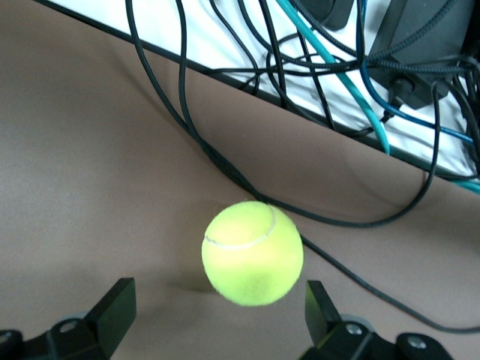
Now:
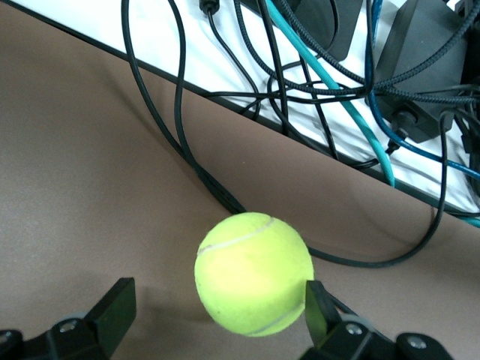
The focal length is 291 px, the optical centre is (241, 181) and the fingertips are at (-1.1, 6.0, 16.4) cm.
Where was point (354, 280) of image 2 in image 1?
[344, 239]
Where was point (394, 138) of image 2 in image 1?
[387, 108]
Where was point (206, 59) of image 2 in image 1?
[207, 36]
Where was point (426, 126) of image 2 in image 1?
[422, 93]
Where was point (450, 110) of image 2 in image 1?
[439, 80]
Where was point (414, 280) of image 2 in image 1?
[401, 238]
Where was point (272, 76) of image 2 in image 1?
[270, 50]
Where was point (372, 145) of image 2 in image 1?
[367, 114]
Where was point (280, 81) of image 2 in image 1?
[277, 56]
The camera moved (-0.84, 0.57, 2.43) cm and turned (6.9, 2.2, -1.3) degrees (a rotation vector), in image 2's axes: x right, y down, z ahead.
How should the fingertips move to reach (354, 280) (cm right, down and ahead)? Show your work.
In image 1: (344, 239)
Lens distortion: small
With the camera's turn undone = (344, 239) rotated by (-6.9, -2.2, 1.3) degrees = (333, 278)
Parallax in x = 333 - 354 = -21 px
Pixels from centre = 333 - 241 = 92 px
Depth = (focal length * move right - pixels from centre * move ahead) / parallax = (291 * (-0.84) - 92 * 2.43) / (-21) = (-244.44 - 223.56) / (-21) = -468 / (-21) = 22.3 cm
Right of the camera = (x - centre x) * depth / focal length = (354 - 241) * 22.3 / 291 = 8.7 cm
Down from the camera = (y - centre y) * depth / focal length = (280 - 181) * 22.3 / 291 = 7.6 cm
Offset = (right, down, depth) - fingertips = (8.7, 7.6, 22.3) - (-1.1, 6.0, 16.4) = (9.8, 1.6, 5.9) cm
Between the fingers? no
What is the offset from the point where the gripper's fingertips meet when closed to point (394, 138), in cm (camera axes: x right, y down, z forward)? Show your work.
In image 1: (387, 108)
Lens distortion: small
With the camera's turn undone = (387, 108) rotated by (-6.9, -2.2, 1.3) degrees = (371, 148)
Parallax in x = 371 - 394 = -23 px
Pixels from centre = 371 - 241 = 130 px
Depth = (focal length * move right - pixels from centre * move ahead) / parallax = (291 * (-0.84) - 130 * 2.43) / (-23) = (-244.44 - 315.9) / (-23) = -560.34 / (-23) = 24.4 cm
Right of the camera = (x - centre x) * depth / focal length = (394 - 241) * 24.4 / 291 = 12.8 cm
Down from the camera = (y - centre y) * depth / focal length = (138 - 181) * 24.4 / 291 = -3.6 cm
Offset = (right, down, depth) - fingertips = (12.8, -3.6, 24.4) - (-1.1, 6.0, 16.4) = (13.9, -9.6, 8.0) cm
Between the fingers? no
